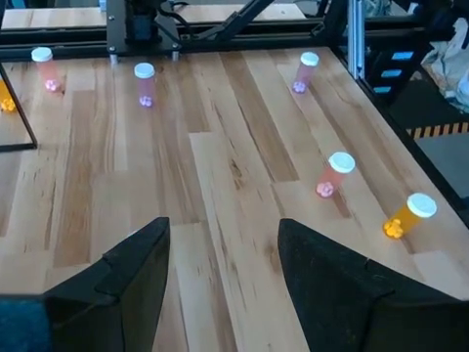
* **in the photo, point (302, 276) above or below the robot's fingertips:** below
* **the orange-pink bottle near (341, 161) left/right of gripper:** right
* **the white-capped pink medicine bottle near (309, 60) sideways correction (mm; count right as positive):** 153
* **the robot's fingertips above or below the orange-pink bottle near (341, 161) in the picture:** below
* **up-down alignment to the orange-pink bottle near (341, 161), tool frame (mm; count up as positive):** -49
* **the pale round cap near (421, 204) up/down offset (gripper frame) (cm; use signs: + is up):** -8
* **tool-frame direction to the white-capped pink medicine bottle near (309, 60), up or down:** up
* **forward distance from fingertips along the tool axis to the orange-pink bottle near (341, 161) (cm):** 25
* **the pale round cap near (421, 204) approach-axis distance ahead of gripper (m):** 0.20
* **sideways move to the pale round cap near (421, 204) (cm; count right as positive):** 22
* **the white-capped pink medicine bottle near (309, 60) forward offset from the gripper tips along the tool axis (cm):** 42
